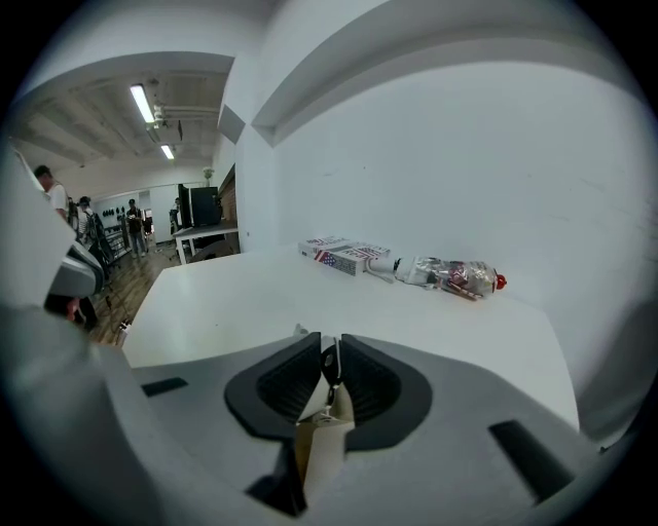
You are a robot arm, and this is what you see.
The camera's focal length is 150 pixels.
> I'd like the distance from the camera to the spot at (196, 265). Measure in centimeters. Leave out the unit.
39.6
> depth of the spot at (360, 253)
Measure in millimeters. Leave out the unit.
409
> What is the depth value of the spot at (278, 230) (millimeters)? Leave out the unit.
1036
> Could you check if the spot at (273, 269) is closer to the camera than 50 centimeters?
Yes.
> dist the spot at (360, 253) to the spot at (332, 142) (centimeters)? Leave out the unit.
46.4
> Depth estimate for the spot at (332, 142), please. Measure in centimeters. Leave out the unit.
52.3
